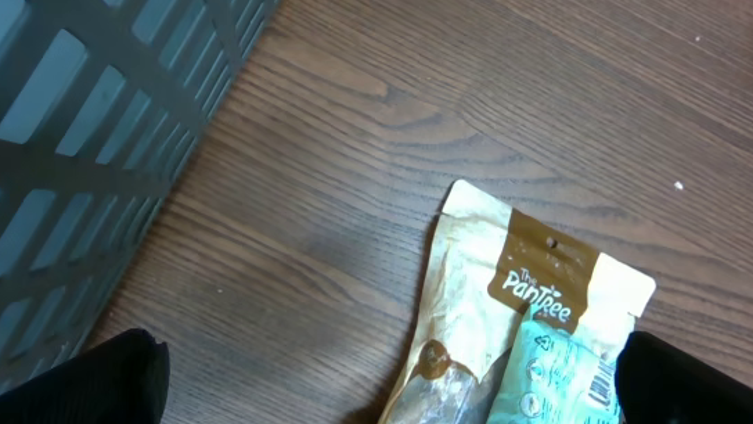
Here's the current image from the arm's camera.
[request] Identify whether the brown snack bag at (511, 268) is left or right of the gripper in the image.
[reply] Right
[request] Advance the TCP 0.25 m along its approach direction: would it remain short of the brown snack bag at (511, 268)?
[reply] No
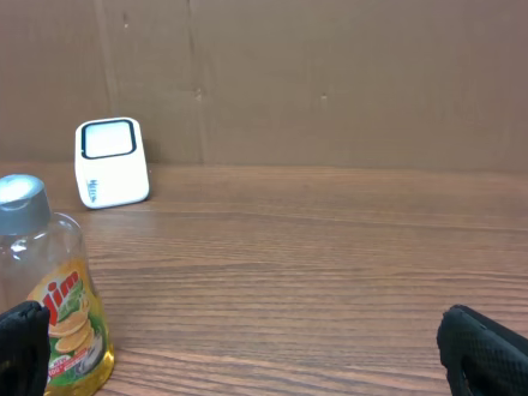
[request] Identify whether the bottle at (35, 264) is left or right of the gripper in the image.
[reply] Left
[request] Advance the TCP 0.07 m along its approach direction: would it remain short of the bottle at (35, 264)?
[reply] Yes
